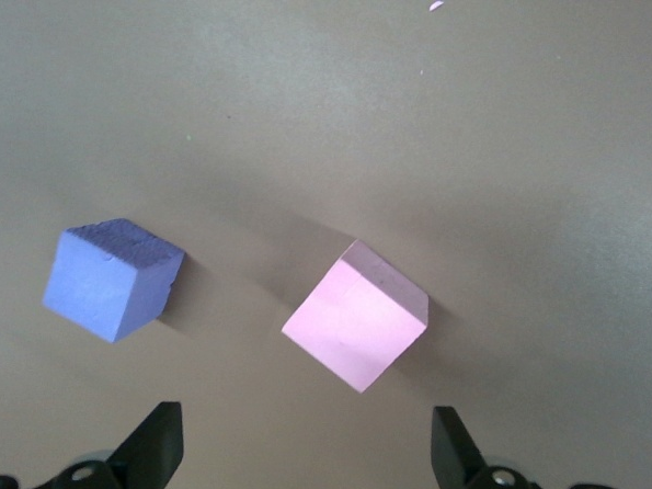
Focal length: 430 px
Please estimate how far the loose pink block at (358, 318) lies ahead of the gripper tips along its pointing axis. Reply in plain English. The remaining forward travel before the fingers are even with the loose pink block at (358, 318) is 84 millimeters.
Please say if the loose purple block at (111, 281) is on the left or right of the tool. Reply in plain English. Horizontally, the loose purple block at (111, 281) is offset from the gripper to the left.
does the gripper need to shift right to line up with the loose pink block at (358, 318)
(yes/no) yes
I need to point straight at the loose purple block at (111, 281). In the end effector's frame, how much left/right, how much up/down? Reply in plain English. The alignment correction needed for the loose purple block at (111, 281) in gripper coordinates is 136 millimeters left and 43 millimeters up.
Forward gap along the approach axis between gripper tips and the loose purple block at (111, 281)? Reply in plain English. In the gripper's forward direction, the gap from the tips to the loose purple block at (111, 281) measures 116 millimeters.
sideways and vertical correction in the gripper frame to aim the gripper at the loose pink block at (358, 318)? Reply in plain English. In the gripper frame, pointing the fingers straight at the loose pink block at (358, 318) calls for a shift of 24 millimeters right and 26 millimeters up.
